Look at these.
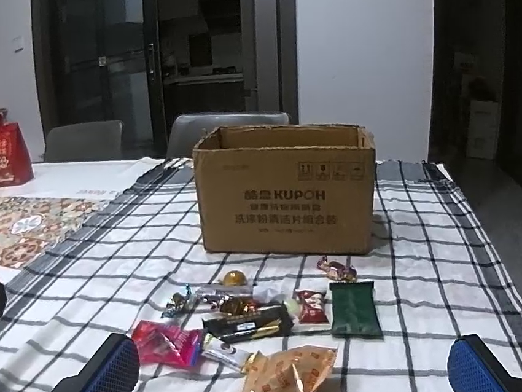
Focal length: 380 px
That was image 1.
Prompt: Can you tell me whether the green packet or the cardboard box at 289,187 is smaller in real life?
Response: green packet

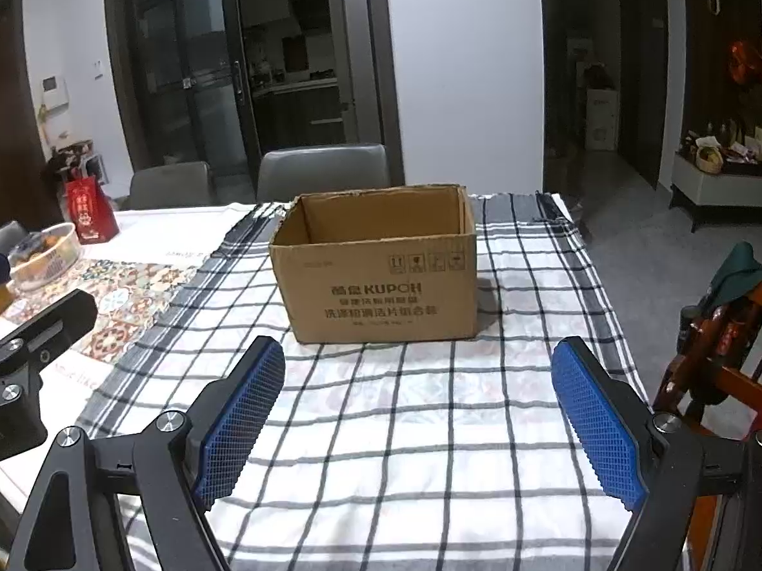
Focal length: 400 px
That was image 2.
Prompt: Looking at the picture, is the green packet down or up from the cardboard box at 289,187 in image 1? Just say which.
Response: down

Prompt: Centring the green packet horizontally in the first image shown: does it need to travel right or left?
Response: left

